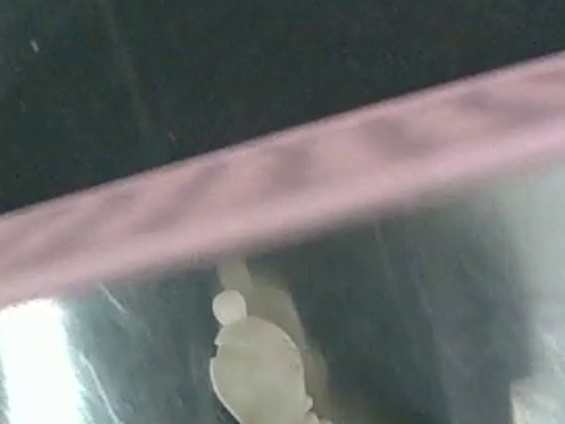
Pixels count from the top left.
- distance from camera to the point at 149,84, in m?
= 0.095
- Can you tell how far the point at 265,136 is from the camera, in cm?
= 9.6
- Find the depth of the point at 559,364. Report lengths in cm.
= 9.8
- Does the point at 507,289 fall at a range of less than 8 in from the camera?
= Yes.
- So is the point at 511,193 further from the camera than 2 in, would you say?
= Yes.
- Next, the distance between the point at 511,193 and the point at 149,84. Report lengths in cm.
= 4.4
